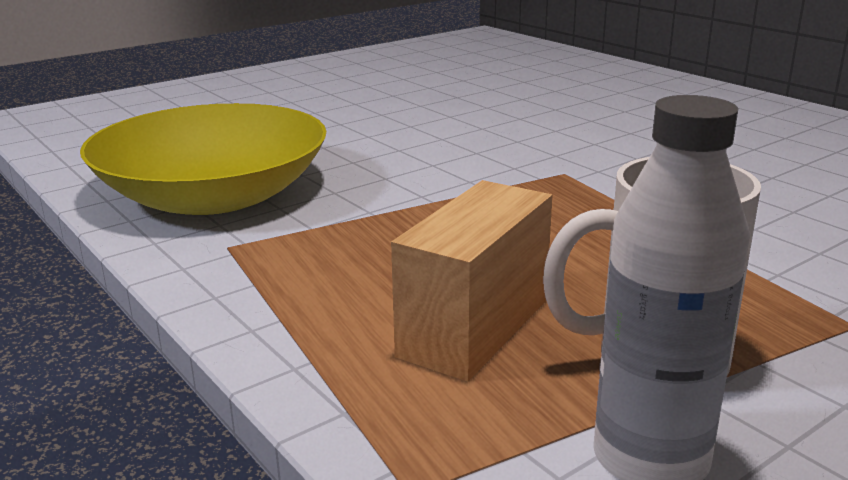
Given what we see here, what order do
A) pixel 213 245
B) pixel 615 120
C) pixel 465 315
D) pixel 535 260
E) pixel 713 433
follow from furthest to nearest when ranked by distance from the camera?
pixel 615 120
pixel 213 245
pixel 535 260
pixel 465 315
pixel 713 433

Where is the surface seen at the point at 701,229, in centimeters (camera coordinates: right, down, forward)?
(10.4, -0.4, 31.9)

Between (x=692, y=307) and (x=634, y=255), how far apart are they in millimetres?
30

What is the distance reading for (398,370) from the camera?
45.1 cm

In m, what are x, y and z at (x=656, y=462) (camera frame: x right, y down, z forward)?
(0.099, 0.094, 0.362)

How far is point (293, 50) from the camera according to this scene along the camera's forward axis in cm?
467.1

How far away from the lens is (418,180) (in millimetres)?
701

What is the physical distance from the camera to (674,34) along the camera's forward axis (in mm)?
999

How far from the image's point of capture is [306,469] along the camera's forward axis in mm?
383

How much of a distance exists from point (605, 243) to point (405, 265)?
0.20 meters

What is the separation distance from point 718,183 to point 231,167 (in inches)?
19.15

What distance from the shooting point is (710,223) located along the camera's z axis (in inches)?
12.55

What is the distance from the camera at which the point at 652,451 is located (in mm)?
360

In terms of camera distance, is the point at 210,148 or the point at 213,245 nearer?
the point at 213,245

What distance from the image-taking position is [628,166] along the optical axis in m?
0.43

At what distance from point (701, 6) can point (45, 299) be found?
71.59 inches

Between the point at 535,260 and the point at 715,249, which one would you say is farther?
the point at 535,260
